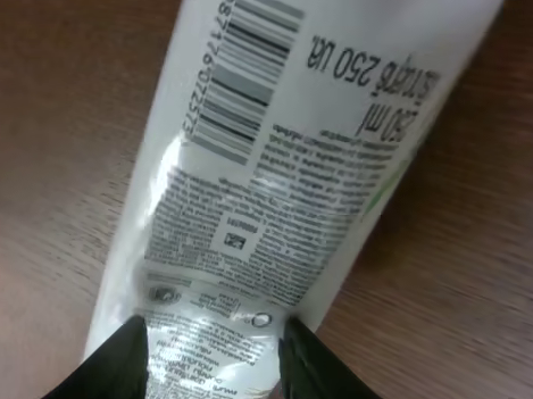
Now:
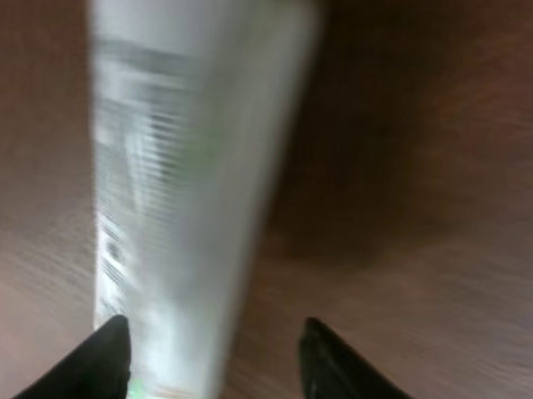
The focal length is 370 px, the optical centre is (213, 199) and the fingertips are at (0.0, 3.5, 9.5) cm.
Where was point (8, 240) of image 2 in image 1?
[10, 226]
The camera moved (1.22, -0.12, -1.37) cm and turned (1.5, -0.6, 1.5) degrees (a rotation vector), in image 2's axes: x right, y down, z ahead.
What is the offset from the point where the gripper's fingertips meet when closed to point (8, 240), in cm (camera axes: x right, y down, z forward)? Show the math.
Same point in image 1: (10, 226)
Lens distortion: small
Corrected for the turn = (10, 226) rotated by (-1.5, 0.6, -1.5) degrees = (15, 241)
Disparity in x = 15 − 8 = 7 px, too small to triangulate
Depth ≈ 22.6 cm
Right of the camera = (x − centre x) × depth / focal length = (8 − 213) × 22.6 / 370 = -12.5 cm
Down from the camera = (y − centre y) × depth / focal length = (240 − 199) × 22.6 / 370 = 2.5 cm
From the fingertips = (right, down, depth) − fingertips = (-12.5, 2.5, 22.6) − (0.0, 3.5, 9.5) = (-12.5, -1.0, 13.1) cm
Between the fingers? no
